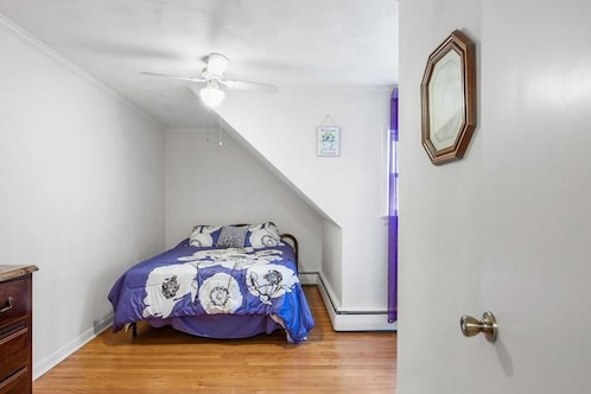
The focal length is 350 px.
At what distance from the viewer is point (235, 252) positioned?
13.3 ft

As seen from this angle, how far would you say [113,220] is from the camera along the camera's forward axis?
342 cm

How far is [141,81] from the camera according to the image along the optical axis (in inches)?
122

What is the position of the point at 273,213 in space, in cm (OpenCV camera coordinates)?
(-33, 24, 510)

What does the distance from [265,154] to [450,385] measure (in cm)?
241

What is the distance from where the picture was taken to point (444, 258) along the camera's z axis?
129 centimetres

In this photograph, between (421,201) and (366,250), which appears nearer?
(421,201)

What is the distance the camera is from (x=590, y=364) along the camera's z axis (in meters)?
0.49

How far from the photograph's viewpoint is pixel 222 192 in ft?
16.8

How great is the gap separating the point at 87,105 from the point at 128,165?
3.08 ft

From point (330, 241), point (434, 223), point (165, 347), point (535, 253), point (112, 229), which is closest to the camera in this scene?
point (535, 253)

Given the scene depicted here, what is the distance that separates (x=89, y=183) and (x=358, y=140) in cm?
243

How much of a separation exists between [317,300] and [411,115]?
311 cm

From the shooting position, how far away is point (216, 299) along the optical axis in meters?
2.88

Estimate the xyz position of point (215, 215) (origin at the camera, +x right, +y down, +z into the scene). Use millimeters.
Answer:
(-1177, 273, 5105)

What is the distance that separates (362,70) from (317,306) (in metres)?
2.57

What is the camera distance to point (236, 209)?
5113 mm

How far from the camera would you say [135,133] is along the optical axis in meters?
3.97

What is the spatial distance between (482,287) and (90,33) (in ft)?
8.43

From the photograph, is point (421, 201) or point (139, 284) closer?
point (421, 201)

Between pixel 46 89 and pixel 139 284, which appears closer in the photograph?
pixel 46 89

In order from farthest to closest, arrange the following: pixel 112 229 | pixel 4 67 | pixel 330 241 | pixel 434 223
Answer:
pixel 330 241 → pixel 112 229 → pixel 4 67 → pixel 434 223

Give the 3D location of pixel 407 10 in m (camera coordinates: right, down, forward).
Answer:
(0.52, -0.87, 1.67)
